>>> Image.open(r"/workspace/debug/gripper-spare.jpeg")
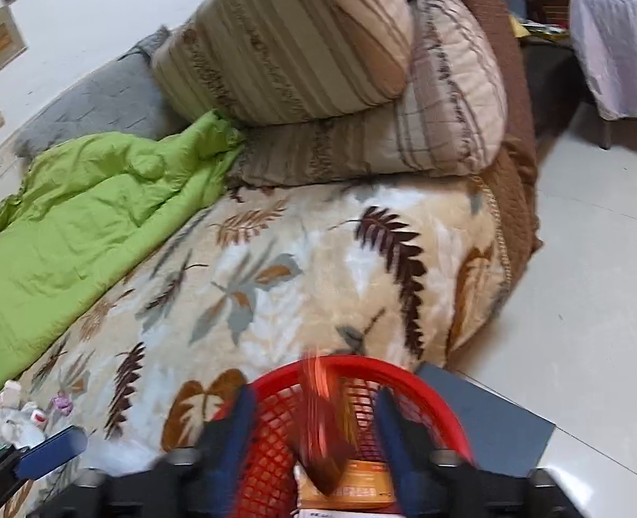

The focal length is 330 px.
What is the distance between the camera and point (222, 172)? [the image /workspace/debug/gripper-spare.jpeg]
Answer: around 75.3 centimetres
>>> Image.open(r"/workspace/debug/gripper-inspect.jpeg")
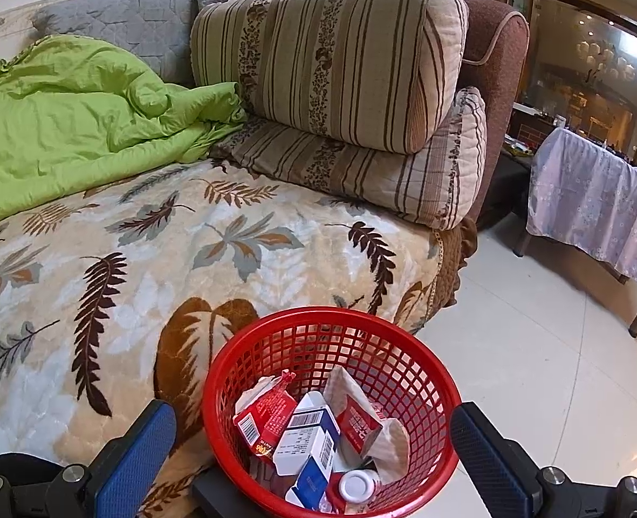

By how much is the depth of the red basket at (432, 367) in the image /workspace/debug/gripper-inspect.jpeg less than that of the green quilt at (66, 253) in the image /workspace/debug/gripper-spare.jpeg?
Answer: 39.3 centimetres
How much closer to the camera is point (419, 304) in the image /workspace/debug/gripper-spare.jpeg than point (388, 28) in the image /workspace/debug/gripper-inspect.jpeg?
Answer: 8.4 centimetres
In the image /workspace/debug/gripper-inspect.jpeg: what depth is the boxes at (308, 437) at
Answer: around 24.4 centimetres
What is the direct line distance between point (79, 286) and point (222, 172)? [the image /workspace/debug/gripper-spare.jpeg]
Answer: around 43.9 centimetres
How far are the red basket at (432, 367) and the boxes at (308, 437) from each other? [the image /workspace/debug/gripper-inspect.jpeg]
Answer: around 12.8 centimetres
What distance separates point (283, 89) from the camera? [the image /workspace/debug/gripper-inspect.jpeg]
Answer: around 68.5 centimetres
